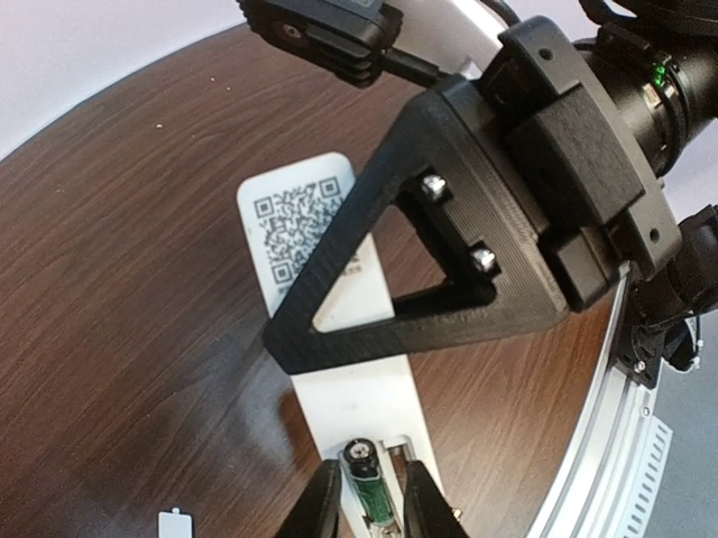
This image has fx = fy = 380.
[request] From the camera, how far is the point at (350, 452)? Report lengths in mm.
[reply] 107 millimetres
[request] Who's closer to the camera, the point at (397, 472) or the point at (56, 275)?
[reply] The point at (397, 472)
[request] The point at (131, 184) — depth? Report lengths in mm.
[reply] 328 millimetres
[request] What margin of depth does the point at (150, 20) have over the point at (348, 188)? Report lengths in mm.
[reply] 325 millimetres
[request] Estimate the camera's range to the point at (93, 509). Report lengths in mm.
[reply] 187 millimetres
